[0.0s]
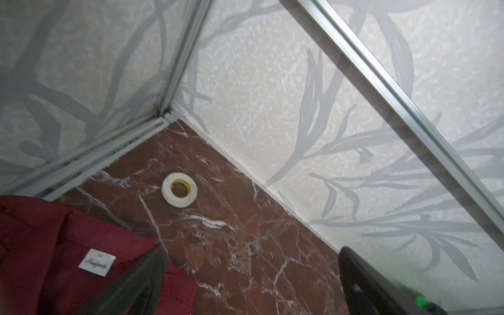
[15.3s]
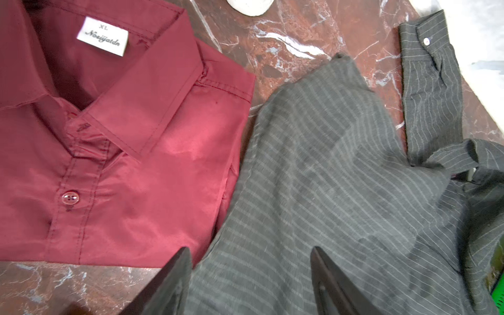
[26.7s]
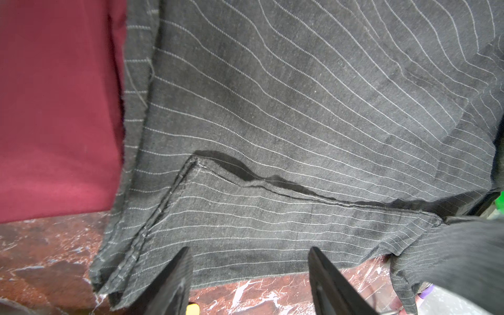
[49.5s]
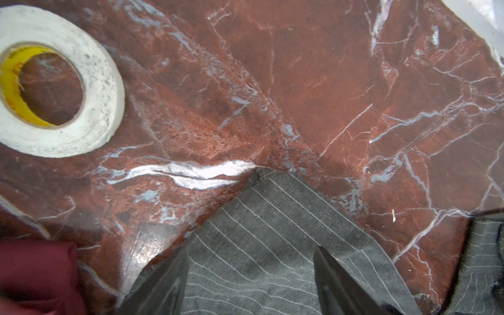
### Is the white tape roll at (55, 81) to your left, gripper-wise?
Yes.

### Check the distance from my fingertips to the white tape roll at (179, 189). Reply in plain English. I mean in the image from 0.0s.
About 335 mm.

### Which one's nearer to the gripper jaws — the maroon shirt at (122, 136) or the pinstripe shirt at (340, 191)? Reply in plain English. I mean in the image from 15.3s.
The maroon shirt.

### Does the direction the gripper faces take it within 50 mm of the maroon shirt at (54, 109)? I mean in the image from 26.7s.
No.

